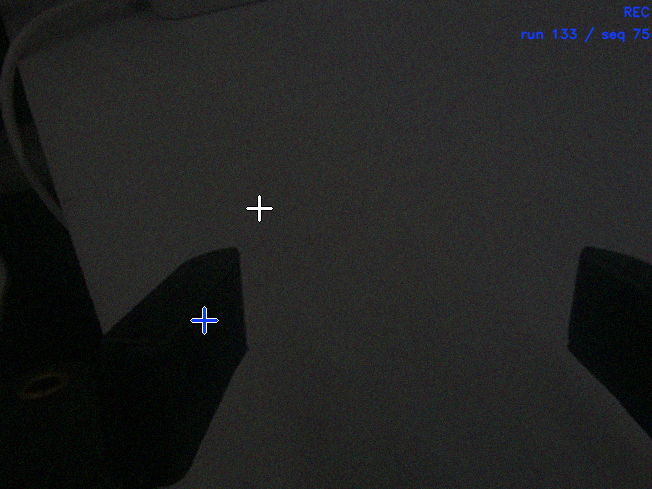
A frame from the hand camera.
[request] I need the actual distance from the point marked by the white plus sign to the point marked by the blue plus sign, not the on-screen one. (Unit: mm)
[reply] approx 137 mm
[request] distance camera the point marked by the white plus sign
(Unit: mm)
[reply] Approximately 212 mm.
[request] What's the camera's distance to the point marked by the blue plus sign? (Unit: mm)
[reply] It's 78 mm away.
